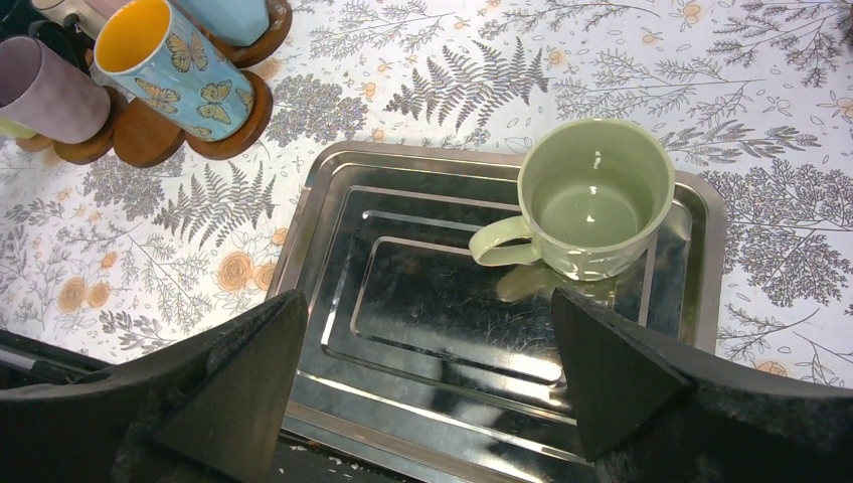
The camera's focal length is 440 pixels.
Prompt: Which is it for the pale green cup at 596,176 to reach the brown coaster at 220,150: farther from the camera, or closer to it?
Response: Farther.

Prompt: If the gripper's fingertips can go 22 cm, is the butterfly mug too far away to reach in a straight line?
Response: Yes.

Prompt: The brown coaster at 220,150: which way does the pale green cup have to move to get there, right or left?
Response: Left.

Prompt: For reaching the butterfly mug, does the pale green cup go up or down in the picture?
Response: Up.

